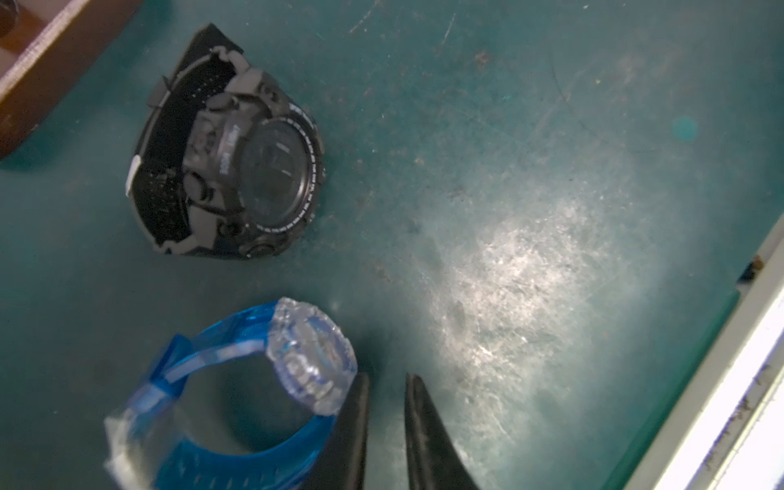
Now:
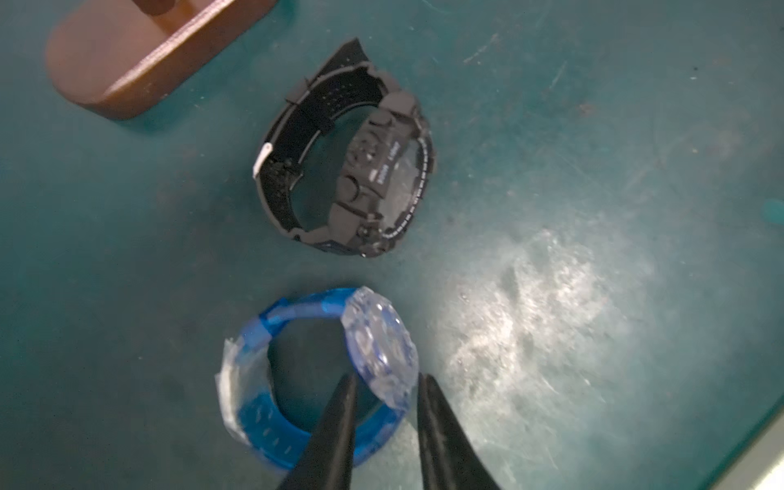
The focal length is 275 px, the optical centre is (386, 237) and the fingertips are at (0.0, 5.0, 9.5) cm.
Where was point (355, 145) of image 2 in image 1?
[193, 138]
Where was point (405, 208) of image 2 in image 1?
[299, 197]
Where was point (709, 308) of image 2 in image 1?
[634, 239]
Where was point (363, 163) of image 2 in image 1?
[201, 155]
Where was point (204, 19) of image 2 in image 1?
[53, 34]
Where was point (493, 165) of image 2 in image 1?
[396, 135]
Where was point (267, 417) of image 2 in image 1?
[194, 466]
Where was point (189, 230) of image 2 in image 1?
[86, 268]
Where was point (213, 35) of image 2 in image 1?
[70, 51]
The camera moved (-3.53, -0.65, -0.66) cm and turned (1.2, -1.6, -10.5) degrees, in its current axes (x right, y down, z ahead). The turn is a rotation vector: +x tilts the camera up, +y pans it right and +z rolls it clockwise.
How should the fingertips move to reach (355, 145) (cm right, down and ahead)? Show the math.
Same point in image 1: (193, 138)
Lens distortion: small
Corrected for the turn = (193, 138) rotated by (-1.2, 1.6, 10.5) degrees = (226, 114)
Parallax in x = 226 − 355 = -129 px
Pixels from centre = 226 − 386 = -160 px
Depth = (focal length × move right − pixels from centre × move ahead) ÷ parallax = (275 × (-3.53) − (-160) × (-0.66)) ÷ (-129) = (-970.75 − 105.6) ÷ (-129) = -1076.35 ÷ (-129) = 8.3 cm
Right of the camera ≈ -0.9 cm
Down from the camera ≈ -2.6 cm
From the fingertips = (right, down, depth) − fingertips = (-0.9, -2.6, 8.3) − (0.0, 5.0, 9.5) = (-0.9, -7.6, -1.2) cm
Between the fingers? no
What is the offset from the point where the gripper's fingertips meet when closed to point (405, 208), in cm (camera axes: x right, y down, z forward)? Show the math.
Same point in image 1: (299, 197)
Lens distortion: small
Corrected for the turn = (299, 197) rotated by (-1.2, 1.6, 10.5) degrees = (316, 189)
Parallax in x = 316 − 405 = -89 px
Pixels from centre = 316 − 386 = -70 px
Depth = (focal length × move right − pixels from centre × move ahead) ÷ parallax = (275 × (-3.53) − (-70) × (-0.66)) ÷ (-89) = (-970.75 − 46.2) ÷ (-89) = -1016.95 ÷ (-89) = 11.4 cm
Right of the camera = (x − centre x) × depth ÷ focal length = (405 − 386) × 11.4 ÷ 275 = 0.8 cm
Down from the camera = (y − centre y) × depth ÷ focal length = (208 − 237) × 11.4 ÷ 275 = -1.2 cm
From the fingertips = (right, down, depth) − fingertips = (0.8, -1.2, 11.4) − (0.0, 5.0, 9.5) = (0.8, -6.2, 1.9) cm
Between the fingers? no
